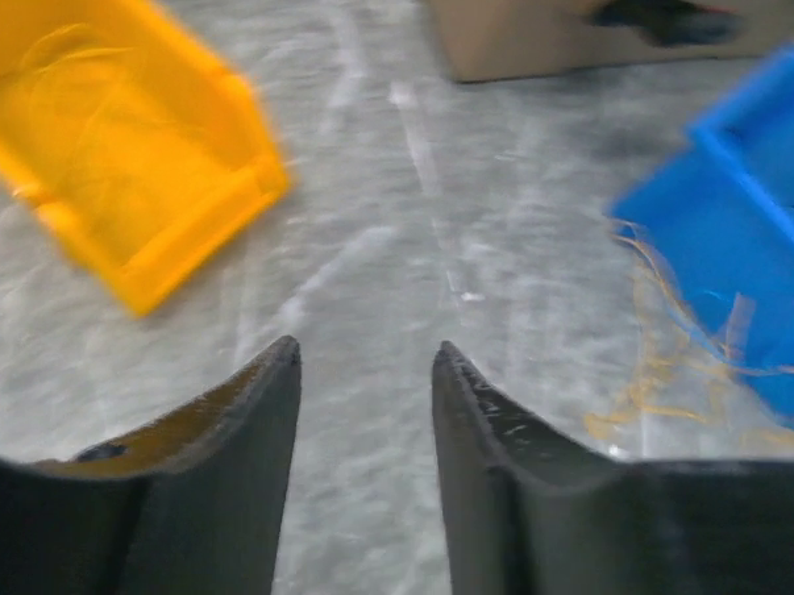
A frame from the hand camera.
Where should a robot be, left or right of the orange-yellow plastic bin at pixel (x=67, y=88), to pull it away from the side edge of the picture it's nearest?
right
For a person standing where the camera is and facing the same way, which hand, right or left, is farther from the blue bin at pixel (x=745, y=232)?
left
